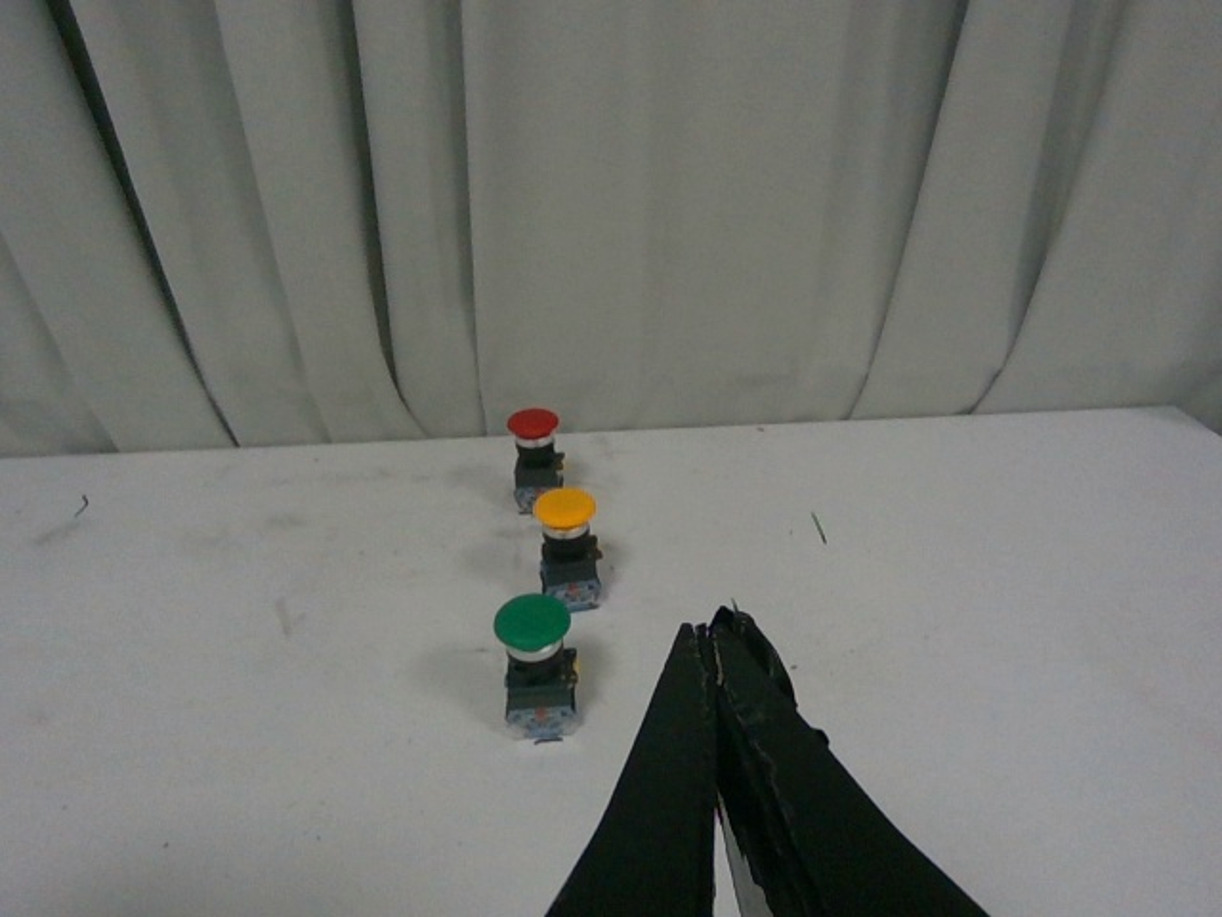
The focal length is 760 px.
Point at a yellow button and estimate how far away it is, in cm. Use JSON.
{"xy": [566, 507], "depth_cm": 46.3}
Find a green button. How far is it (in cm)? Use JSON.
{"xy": [531, 621], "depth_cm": 37.3}
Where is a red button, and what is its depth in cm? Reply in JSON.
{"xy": [537, 421], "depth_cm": 55.9}
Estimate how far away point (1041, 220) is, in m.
0.586
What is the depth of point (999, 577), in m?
0.506
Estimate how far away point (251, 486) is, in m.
0.630
